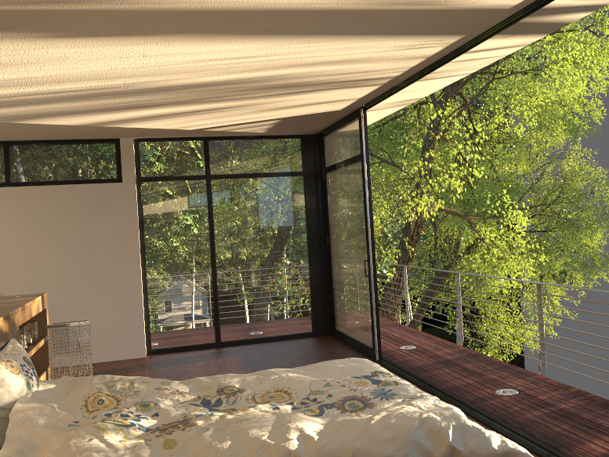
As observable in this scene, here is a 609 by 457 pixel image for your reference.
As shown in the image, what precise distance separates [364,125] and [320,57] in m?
2.94

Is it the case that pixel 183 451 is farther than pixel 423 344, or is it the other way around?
pixel 423 344

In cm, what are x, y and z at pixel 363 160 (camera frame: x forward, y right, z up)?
(676, 58, 67)

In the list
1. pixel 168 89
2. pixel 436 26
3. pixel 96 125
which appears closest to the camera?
pixel 436 26

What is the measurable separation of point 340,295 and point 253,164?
1904 millimetres

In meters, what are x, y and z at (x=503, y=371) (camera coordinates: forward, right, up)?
(5.87, 1.72, -1.24)

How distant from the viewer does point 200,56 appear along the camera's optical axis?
3376 mm

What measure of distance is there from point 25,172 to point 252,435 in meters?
6.16

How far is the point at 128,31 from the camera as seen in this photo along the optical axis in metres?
2.74

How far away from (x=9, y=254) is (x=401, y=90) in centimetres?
459

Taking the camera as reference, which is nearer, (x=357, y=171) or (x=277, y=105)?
(x=277, y=105)

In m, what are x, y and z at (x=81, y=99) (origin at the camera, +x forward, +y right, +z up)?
(3.84, -1.18, 0.69)

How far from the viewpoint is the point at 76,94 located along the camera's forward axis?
3.70 meters

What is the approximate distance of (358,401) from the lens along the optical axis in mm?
3063

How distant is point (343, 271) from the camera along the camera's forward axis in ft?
25.6

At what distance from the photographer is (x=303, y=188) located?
337 inches

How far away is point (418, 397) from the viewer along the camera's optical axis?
3.06 meters

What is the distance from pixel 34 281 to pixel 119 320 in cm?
97

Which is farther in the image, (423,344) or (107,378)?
(423,344)

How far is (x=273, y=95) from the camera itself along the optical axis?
4957 millimetres

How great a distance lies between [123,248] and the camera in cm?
803

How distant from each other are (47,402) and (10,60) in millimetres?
1463

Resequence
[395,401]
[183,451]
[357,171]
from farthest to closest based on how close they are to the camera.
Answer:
[357,171] > [395,401] > [183,451]
